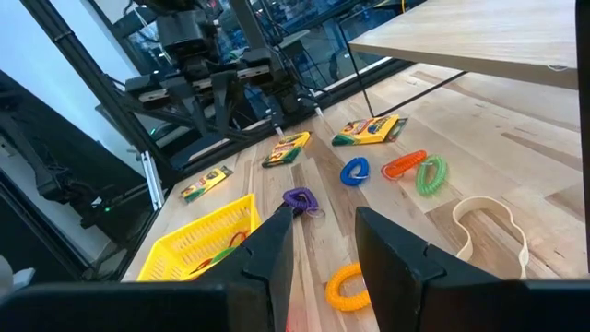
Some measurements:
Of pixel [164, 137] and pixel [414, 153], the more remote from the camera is pixel [164, 137].
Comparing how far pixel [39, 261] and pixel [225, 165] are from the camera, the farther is pixel [39, 261].
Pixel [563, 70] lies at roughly 14.9 cm from the camera.
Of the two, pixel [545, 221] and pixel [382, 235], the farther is pixel [545, 221].
